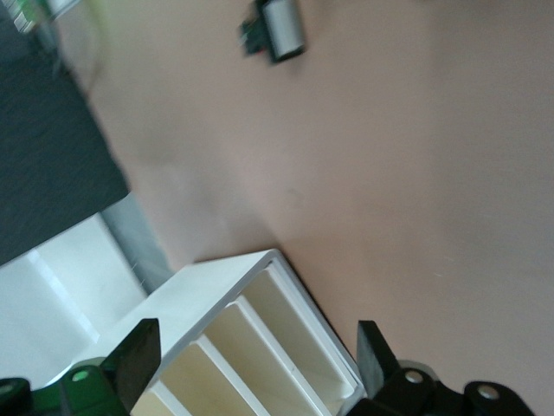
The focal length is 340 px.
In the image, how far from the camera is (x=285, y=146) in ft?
1.202

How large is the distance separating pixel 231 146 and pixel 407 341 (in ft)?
1.075

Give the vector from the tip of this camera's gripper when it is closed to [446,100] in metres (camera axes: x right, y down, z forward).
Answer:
(0.129, -0.141, 0.072)

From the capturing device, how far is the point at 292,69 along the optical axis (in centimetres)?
30.7

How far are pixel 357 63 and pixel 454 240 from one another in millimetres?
171

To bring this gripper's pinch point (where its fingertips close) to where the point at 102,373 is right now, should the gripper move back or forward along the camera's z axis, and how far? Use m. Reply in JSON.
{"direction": "back", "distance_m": 0.058}

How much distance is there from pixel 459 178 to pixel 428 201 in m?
0.036

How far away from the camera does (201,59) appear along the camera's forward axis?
37.8cm

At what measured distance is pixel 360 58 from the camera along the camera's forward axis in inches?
10.25

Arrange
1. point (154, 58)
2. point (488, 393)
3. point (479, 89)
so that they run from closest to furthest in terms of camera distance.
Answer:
point (488, 393), point (479, 89), point (154, 58)

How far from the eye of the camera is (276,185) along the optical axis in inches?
16.27

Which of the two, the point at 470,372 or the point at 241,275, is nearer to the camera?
the point at 470,372

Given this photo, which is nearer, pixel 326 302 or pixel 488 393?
pixel 488 393

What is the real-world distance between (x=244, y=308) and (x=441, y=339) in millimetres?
236

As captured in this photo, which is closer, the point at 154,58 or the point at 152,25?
the point at 152,25

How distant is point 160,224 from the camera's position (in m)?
0.752

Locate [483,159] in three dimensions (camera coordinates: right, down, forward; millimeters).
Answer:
(147, -37, 241)

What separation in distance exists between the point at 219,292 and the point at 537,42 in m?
0.391

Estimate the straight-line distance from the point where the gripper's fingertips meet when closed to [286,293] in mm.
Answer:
333

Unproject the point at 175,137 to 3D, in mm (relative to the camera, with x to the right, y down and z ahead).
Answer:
(-158, -112, 507)

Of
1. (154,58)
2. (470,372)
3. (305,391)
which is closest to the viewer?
(470,372)

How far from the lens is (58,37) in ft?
1.898

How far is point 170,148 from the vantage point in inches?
21.14

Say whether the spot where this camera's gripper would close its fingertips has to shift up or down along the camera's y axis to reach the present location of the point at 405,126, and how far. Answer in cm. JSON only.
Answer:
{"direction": "up", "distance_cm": 13.0}

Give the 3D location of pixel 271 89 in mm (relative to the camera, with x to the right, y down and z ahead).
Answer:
(-8, -122, 336)

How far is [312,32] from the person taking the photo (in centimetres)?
27.4

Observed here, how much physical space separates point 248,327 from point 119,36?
0.439m
